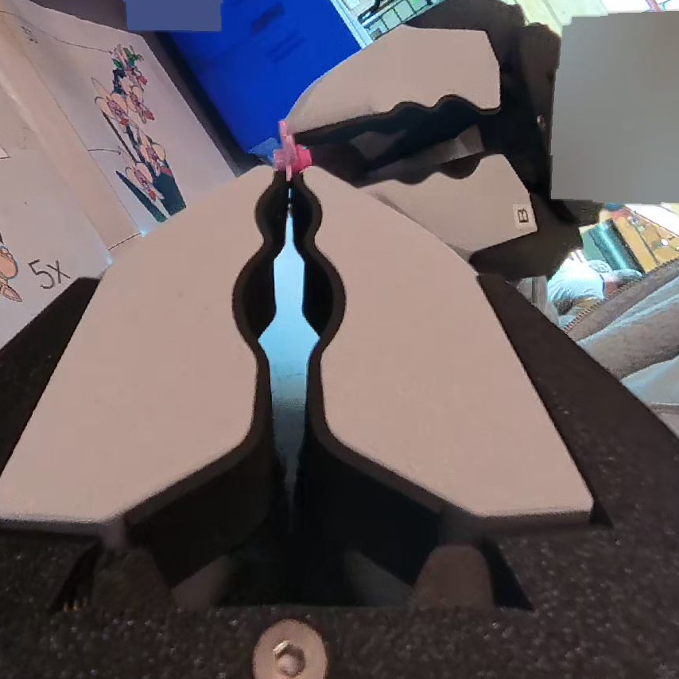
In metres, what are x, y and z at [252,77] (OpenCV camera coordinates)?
(-0.058, -0.173, 0.388)

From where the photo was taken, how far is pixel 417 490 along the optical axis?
0.233 feet

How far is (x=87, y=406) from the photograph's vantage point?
0.076 metres

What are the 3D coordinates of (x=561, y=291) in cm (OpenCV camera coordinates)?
(22.1, -5.9, 67.1)

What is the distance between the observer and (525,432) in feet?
0.253

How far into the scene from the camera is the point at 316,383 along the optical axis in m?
0.080

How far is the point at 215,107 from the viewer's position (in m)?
0.406

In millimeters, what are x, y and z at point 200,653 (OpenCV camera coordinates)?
(-11, 24, 55)

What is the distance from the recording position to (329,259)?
98mm

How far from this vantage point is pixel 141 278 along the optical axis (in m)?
0.093

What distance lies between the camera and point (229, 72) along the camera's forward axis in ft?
1.282

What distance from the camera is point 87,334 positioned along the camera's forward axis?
0.278ft
